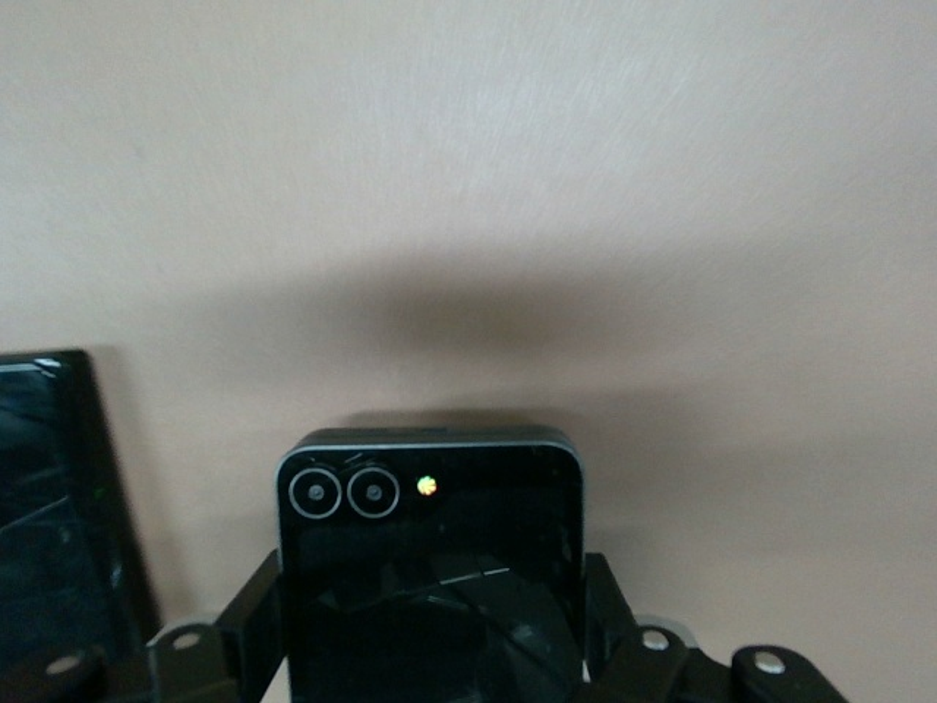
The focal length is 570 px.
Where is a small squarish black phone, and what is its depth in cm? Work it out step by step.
Pixel: (431, 542)
Opposite edges: (282, 567), (582, 564)
Size in the image = sqrt((582 - 282)^2 + (567 - 564)^2) = 300 px
Real size: about 7.2 cm
Distance = focal length * real size / size in the image = 570 * 7.2 / 300 = 13.7 cm
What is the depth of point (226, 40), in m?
0.14
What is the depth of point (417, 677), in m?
0.14
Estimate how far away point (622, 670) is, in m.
0.10
